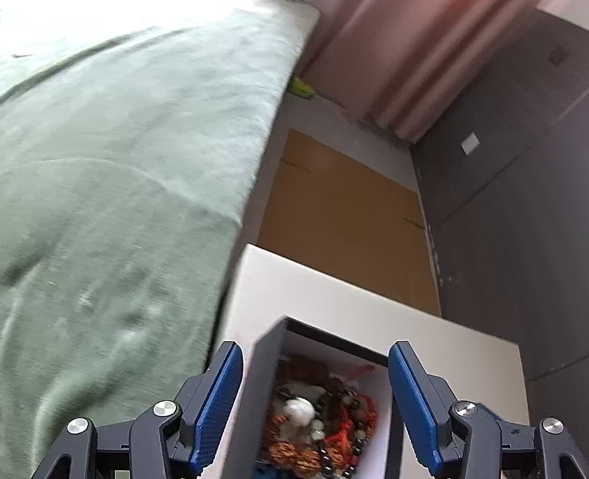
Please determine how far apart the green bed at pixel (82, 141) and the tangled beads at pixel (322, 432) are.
Estimated: 34.0 centimetres.
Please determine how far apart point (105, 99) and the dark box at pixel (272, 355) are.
Estimated: 35.1 centimetres.
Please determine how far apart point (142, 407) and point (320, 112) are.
Estimated: 149.7 centimetres.
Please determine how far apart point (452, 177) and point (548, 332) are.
Estimated: 81.4 centimetres.
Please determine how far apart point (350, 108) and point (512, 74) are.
Estimated: 82.7 centimetres.
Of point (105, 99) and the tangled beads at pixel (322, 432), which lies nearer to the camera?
Closer: the tangled beads at pixel (322, 432)
